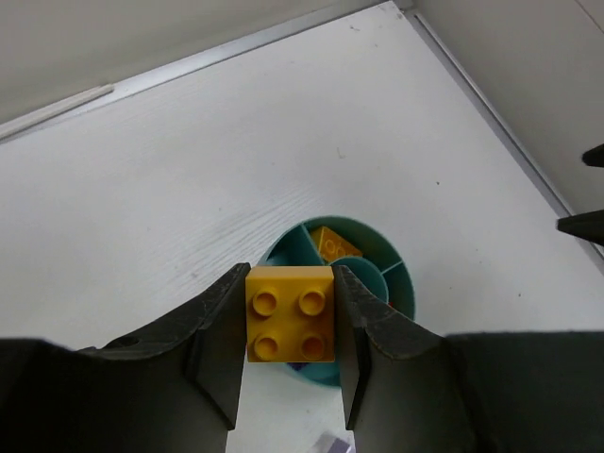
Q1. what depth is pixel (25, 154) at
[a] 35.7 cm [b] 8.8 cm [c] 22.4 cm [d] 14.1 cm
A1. a

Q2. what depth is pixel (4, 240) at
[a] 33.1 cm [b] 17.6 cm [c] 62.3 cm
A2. a

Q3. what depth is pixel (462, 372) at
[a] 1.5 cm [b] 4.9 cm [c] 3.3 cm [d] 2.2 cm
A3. c

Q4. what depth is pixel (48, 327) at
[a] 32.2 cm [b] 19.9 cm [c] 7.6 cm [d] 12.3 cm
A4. a

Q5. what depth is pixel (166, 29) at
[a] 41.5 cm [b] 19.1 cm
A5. a

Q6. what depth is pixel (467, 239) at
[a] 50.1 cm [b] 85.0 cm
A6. a

